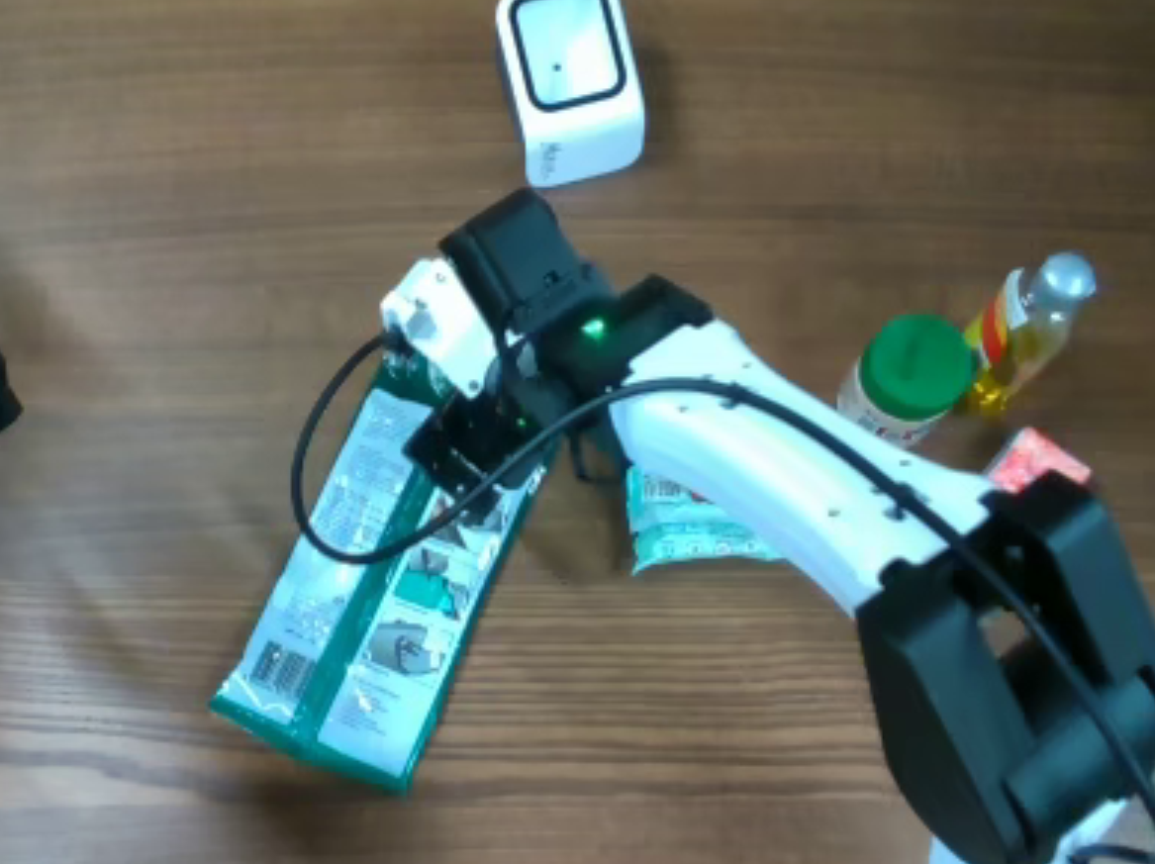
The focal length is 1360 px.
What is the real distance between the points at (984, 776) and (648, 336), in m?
0.242
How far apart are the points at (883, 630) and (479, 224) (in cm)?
31.3
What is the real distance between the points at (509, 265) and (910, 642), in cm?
30.3
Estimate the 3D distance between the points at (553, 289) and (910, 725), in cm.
29.3
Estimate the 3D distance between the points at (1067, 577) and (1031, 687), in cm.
4.6
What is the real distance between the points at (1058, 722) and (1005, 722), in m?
0.028
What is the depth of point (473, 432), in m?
0.791
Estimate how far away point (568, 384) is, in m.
0.632
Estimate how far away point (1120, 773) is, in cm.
48.6
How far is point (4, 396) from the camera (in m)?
0.670
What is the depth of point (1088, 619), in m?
0.470
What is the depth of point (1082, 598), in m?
0.468
